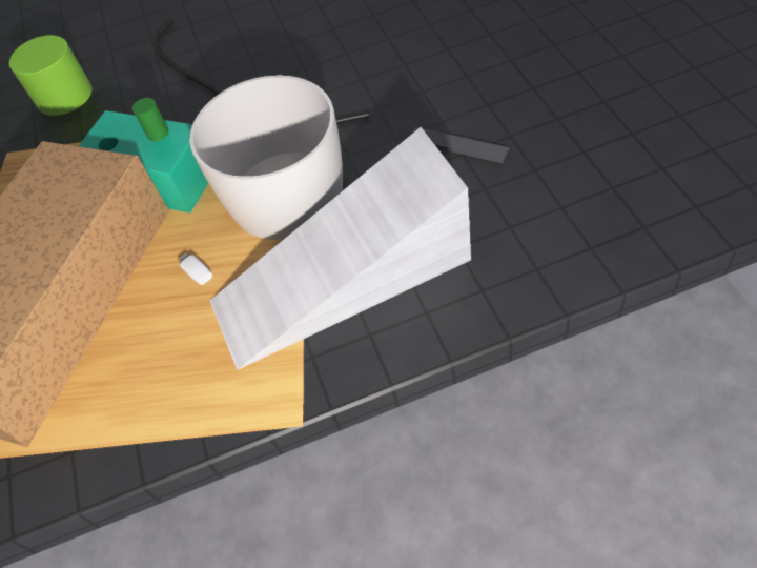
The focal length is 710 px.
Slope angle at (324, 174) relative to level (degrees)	87
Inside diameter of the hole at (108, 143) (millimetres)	16
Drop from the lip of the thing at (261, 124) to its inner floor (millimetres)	72
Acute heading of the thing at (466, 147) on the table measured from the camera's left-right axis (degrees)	25
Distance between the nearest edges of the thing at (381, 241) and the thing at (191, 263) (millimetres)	16
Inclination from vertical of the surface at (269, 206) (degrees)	4
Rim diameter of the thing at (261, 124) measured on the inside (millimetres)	100
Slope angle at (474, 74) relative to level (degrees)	0
